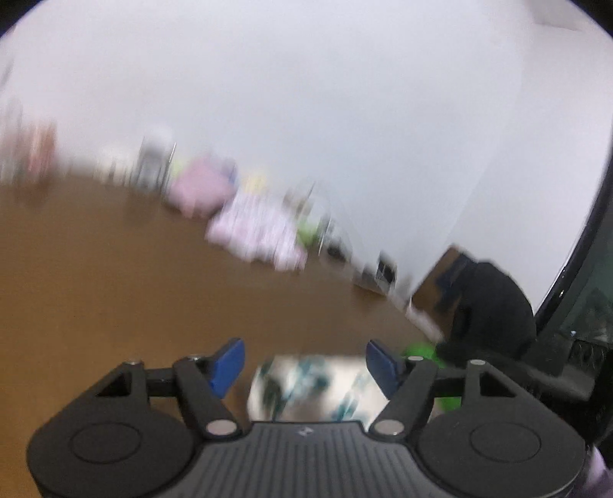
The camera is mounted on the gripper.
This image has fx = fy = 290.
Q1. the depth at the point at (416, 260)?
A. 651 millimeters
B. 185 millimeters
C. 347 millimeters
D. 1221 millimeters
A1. D. 1221 millimeters

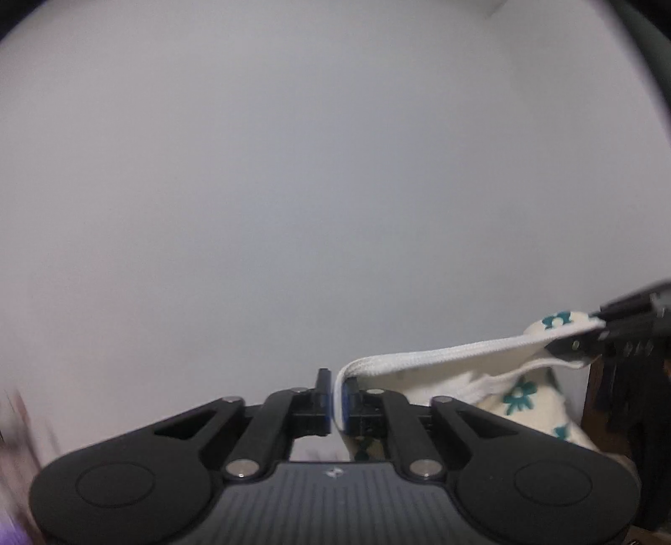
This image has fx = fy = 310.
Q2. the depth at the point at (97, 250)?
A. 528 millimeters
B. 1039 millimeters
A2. A. 528 millimeters

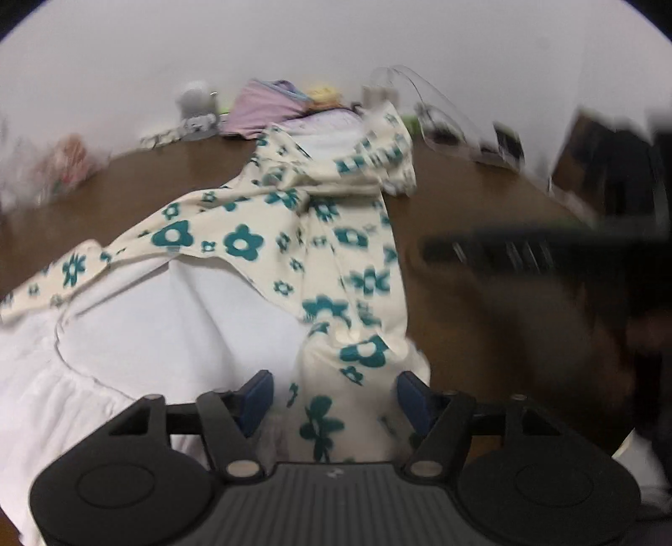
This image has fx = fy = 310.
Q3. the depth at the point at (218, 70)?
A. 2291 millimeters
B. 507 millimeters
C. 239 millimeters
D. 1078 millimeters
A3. B. 507 millimeters

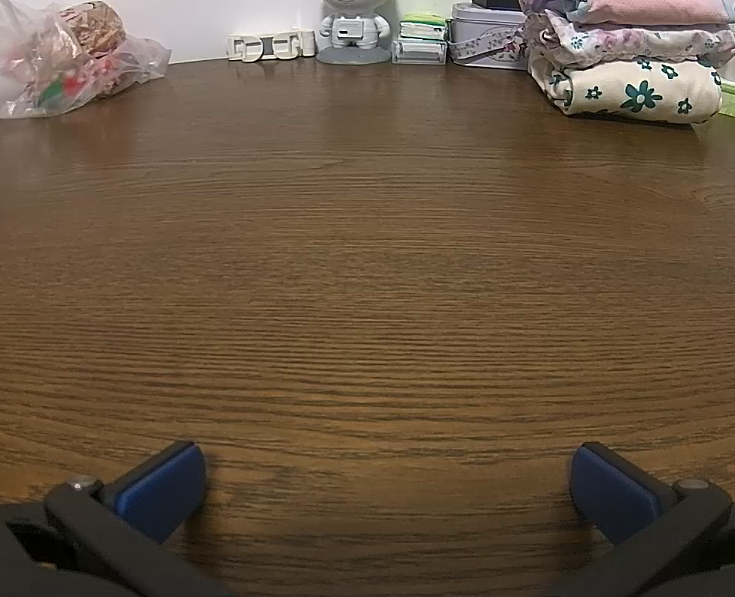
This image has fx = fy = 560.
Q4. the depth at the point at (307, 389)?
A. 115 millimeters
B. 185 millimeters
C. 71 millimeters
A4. B. 185 millimeters

